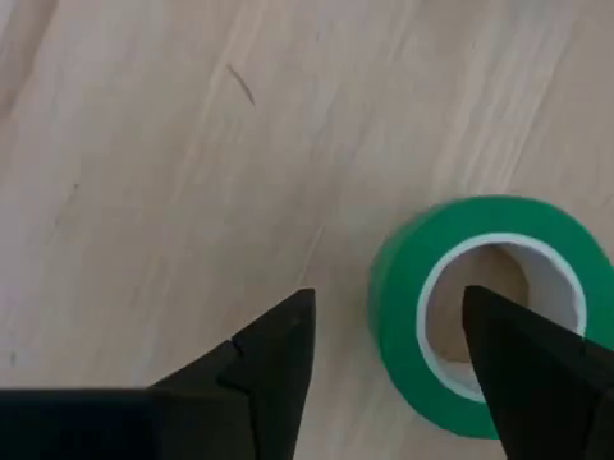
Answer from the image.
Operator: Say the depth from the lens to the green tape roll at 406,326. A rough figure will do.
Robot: It's 4 inches away.
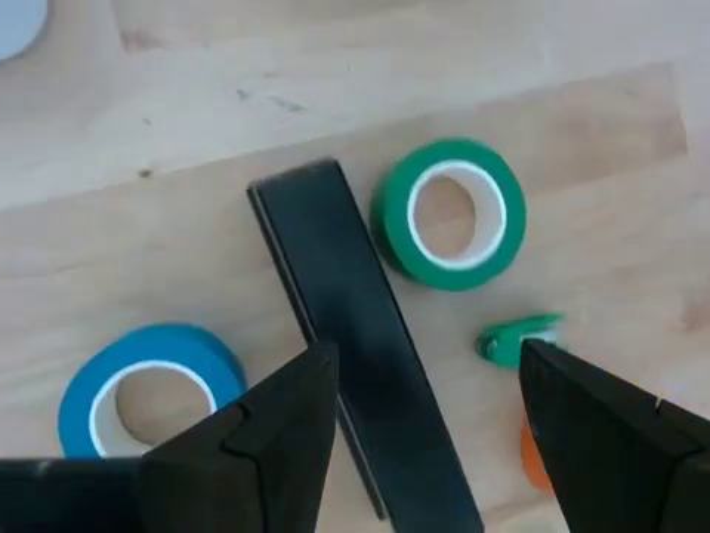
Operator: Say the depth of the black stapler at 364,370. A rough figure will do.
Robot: It's 6 inches away.
